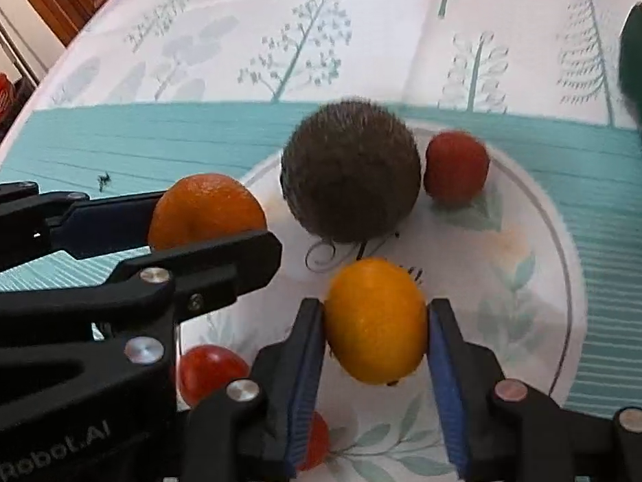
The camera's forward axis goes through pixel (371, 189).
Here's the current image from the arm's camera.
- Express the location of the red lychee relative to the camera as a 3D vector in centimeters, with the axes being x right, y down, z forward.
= (3.5, -1.4, 17.6)
